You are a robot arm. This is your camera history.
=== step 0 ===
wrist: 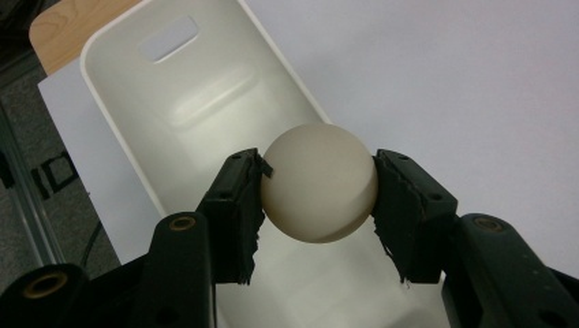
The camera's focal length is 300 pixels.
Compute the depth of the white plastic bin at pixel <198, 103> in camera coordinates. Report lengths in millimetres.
Around 254 millimeters
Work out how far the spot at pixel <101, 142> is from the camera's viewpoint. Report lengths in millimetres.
Around 266 millimeters
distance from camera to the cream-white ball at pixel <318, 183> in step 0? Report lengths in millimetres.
Around 94 millimeters
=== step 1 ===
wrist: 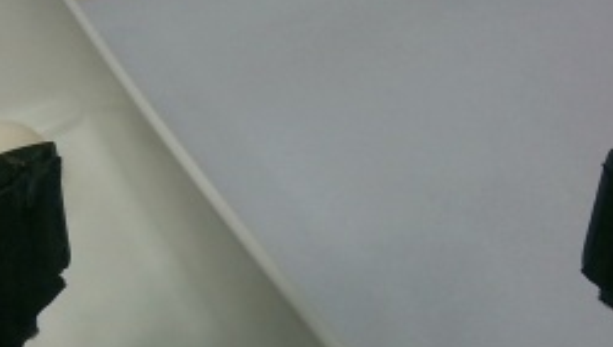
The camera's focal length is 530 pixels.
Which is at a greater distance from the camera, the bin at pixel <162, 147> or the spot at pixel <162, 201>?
The spot at pixel <162, 201>
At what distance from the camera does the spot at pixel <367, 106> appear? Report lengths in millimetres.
Around 281 millimeters
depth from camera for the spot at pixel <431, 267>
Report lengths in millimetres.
Around 222 millimeters
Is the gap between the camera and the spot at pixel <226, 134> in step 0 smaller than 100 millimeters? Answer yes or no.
No
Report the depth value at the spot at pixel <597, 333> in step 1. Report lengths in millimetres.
Around 204 millimeters
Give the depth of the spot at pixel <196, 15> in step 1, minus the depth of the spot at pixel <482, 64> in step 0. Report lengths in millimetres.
100 millimeters
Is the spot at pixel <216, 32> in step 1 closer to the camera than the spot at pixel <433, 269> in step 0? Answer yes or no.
No
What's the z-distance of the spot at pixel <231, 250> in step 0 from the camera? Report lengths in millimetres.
Around 78 millimeters
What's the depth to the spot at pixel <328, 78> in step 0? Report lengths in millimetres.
Around 249 millimeters
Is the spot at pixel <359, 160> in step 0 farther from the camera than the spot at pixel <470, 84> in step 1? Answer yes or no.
No
